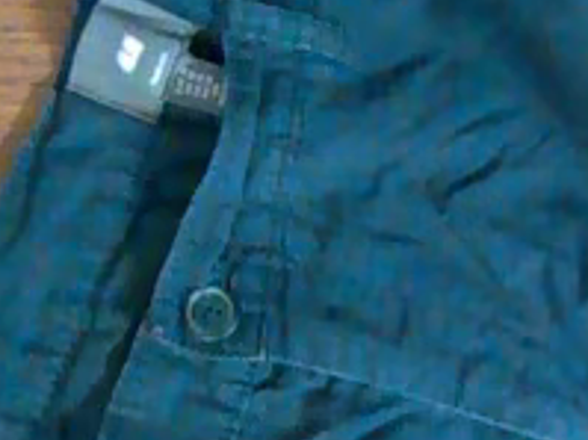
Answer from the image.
* **the point at (x=107, y=361) observed depth:** 12.7 inches
* **depth to the point at (x=356, y=420):** 13.2 inches
* **measured distance the point at (x=107, y=361) to the point at (x=376, y=57):** 5.3 inches
* **Distance (the point at (x=356, y=420), the point at (x=574, y=391)):** 3.5 inches
* **the point at (x=376, y=57) depth estimate:** 13.4 inches
* **the point at (x=184, y=66) depth estimate:** 12.9 inches
* **the point at (x=574, y=391) camera distance:** 14.1 inches
